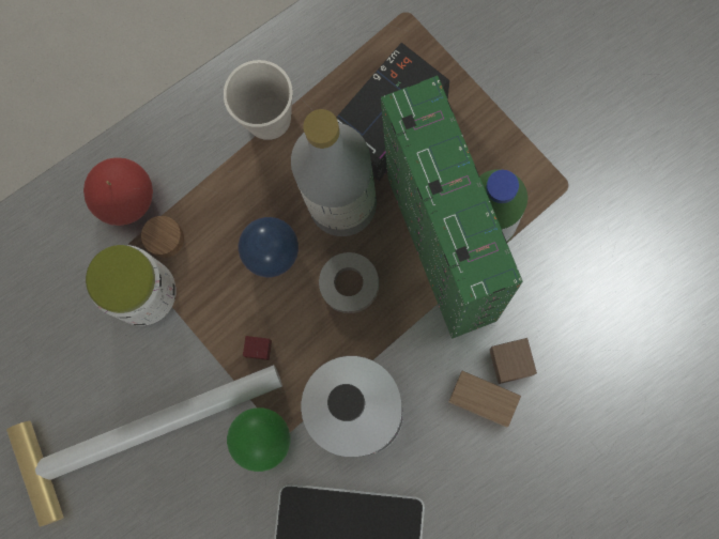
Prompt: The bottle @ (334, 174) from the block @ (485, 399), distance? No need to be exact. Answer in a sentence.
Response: The distance from the bottle @ (334, 174) to the block @ (485, 399) is 0.3 m.

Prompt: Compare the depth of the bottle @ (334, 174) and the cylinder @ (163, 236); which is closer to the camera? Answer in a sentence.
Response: The bottle @ (334, 174) and the cylinder @ (163, 236) differ in depth, and the closer of them is the bottle.

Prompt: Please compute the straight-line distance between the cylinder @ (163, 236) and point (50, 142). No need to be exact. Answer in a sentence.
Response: The direct distance between the cylinder @ (163, 236) and point (50, 142) works out to 1.1 m.

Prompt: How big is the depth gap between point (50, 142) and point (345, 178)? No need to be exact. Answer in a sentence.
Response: The additional distance from the camera to point (50, 142), beyond point (345, 178), is 1.2 m.

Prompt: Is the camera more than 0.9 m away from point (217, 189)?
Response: Yes.

